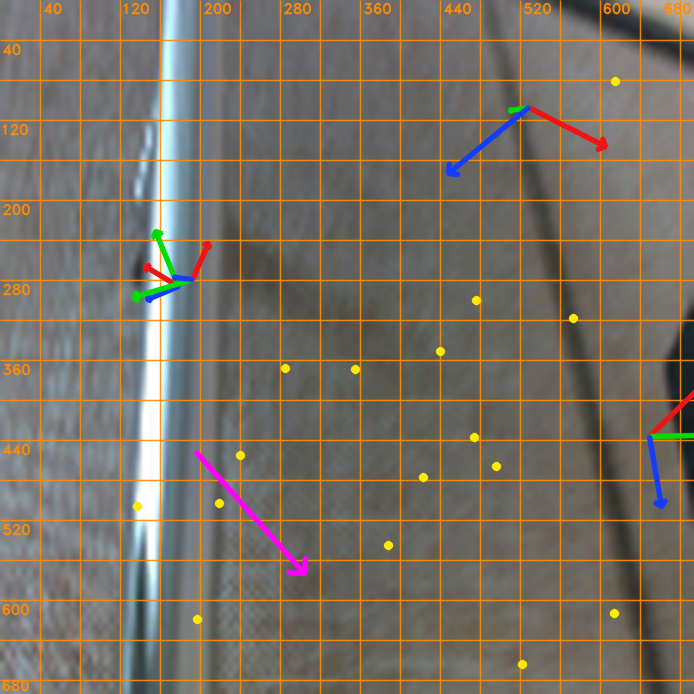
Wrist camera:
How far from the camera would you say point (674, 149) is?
Approx. 248 mm
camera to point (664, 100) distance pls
Approx. 260 mm
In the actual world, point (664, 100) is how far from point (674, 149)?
Approx. 20 mm
